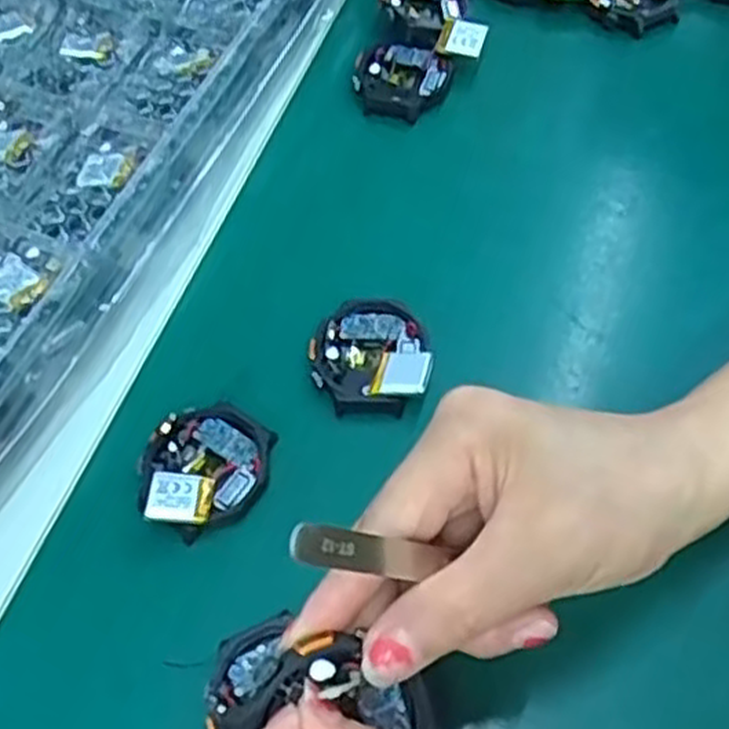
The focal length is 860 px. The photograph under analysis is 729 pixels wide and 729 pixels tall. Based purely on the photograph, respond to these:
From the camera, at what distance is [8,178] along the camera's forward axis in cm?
39.2

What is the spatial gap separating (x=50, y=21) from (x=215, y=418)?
0.240 metres

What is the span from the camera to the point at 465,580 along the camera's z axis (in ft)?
0.718

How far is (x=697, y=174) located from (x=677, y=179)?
0.039 ft

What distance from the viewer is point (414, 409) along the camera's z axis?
0.355m

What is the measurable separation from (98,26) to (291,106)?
10.5cm

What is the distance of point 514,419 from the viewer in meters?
0.237

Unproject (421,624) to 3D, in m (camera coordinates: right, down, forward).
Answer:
(0.014, 0.066, 0.217)

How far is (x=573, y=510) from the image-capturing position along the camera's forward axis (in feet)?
0.737

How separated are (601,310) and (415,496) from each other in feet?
0.598

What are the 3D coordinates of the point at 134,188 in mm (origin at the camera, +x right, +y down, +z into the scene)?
(-100, -76, 373)

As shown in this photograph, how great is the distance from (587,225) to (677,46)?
130 millimetres

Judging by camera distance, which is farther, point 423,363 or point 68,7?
point 68,7

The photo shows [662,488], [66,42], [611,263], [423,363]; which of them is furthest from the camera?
[66,42]

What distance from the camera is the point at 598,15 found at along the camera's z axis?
18.11 inches

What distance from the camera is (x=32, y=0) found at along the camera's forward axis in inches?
17.92

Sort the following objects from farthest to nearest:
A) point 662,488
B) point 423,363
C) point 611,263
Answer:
point 611,263
point 423,363
point 662,488

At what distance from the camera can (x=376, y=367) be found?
1.189 feet

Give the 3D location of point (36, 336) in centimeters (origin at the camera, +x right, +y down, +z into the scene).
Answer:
(-13.1, -1.1, 34.5)

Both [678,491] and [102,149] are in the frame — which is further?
[102,149]

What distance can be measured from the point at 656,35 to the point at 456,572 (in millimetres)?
356

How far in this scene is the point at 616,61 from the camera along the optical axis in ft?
1.482

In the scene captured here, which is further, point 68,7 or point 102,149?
point 68,7
